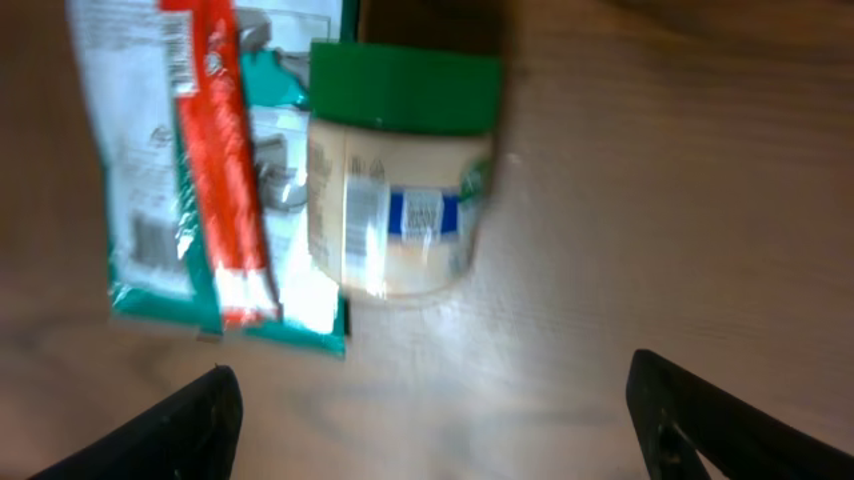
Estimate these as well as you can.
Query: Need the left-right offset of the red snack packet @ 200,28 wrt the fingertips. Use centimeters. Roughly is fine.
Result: 9 to the left
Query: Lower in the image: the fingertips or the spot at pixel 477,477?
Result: The spot at pixel 477,477
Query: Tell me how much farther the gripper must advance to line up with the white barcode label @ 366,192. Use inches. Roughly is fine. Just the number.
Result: 2
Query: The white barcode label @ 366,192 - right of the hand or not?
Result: Nope
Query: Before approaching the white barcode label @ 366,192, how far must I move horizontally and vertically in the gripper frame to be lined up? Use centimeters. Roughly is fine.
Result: 2 to the left and 3 up
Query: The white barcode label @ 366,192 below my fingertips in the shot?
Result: Nope
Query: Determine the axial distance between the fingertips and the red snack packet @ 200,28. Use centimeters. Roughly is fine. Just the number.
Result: 12
